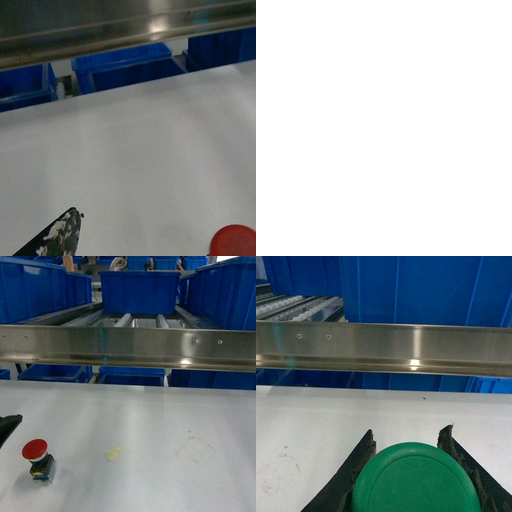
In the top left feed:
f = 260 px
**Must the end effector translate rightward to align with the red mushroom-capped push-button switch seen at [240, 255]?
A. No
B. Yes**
B. Yes

